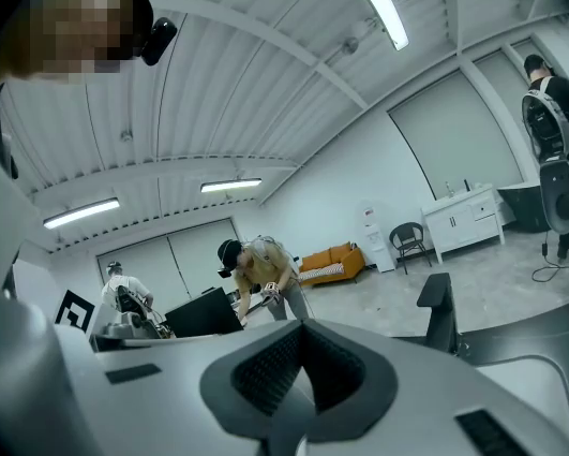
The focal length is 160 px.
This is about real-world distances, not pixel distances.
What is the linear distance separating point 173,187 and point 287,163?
91.65 inches

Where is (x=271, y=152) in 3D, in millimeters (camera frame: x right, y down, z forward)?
(-268, -1467, 3056)

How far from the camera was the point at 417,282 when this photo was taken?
5.296ft

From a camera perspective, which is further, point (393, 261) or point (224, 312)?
point (393, 261)

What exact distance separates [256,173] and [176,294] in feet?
11.045

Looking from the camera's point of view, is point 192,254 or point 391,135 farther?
point 192,254

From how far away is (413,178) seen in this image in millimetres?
2139

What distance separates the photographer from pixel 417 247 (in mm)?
2220

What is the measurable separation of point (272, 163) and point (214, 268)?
2.887 m

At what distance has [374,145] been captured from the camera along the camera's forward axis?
8.102 feet

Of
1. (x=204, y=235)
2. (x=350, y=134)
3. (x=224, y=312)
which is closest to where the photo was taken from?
(x=224, y=312)

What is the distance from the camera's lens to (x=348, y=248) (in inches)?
121.95

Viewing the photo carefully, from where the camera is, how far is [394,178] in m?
2.352

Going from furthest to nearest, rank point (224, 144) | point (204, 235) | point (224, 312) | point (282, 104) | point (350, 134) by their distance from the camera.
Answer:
1. point (204, 235)
2. point (350, 134)
3. point (224, 144)
4. point (282, 104)
5. point (224, 312)

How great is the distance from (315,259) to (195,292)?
9.862ft

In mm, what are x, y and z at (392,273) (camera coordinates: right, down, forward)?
(1787, 734, 2268)

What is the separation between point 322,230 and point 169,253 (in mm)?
3669

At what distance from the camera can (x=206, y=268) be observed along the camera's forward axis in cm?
384.2

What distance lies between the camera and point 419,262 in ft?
6.773

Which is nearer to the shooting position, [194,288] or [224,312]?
[224,312]

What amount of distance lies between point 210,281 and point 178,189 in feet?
7.488

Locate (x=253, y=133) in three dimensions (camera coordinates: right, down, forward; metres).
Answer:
(-0.501, -1.464, 2.356)

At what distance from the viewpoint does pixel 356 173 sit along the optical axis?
2826 millimetres
